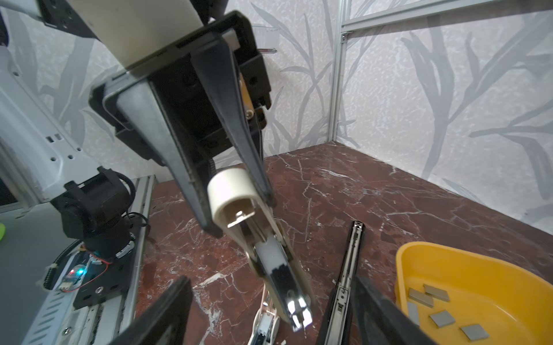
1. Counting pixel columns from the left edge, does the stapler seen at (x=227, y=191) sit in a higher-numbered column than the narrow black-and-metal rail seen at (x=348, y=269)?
no
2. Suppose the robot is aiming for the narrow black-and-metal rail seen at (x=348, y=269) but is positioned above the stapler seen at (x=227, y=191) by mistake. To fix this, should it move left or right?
right
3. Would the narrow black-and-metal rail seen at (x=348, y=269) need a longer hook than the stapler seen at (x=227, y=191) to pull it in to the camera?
yes
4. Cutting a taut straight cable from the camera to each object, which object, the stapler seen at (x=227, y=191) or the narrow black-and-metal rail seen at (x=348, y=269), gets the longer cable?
the narrow black-and-metal rail
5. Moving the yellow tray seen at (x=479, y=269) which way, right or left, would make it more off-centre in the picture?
right
